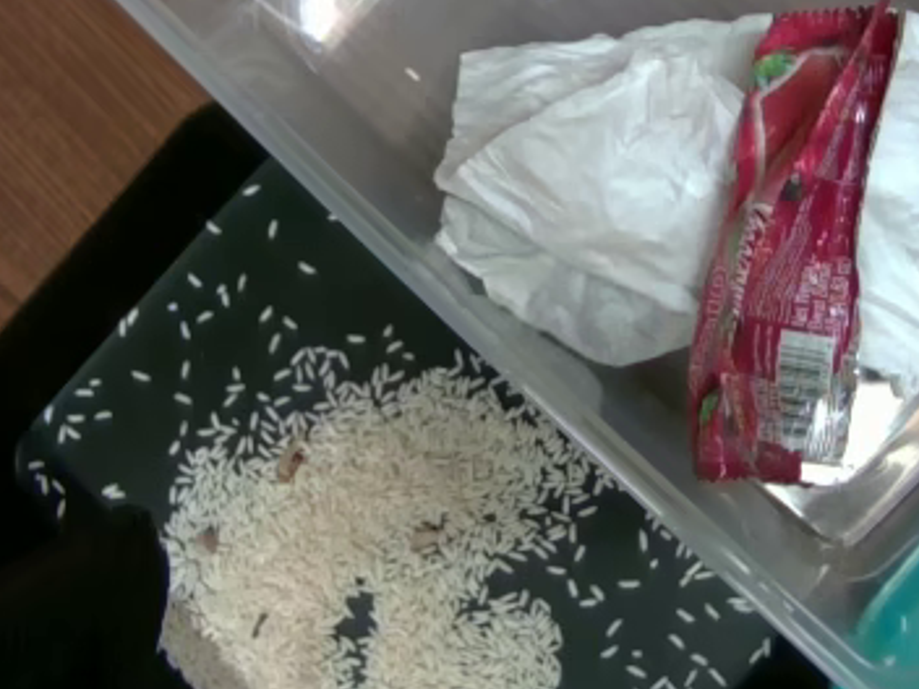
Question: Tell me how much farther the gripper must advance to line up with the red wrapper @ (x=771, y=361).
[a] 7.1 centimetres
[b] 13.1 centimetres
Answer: b

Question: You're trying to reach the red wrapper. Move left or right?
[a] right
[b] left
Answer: a

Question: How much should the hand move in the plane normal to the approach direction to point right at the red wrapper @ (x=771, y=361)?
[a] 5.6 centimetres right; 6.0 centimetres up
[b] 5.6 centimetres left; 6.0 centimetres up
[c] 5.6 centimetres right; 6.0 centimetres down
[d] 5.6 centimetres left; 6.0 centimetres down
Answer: c

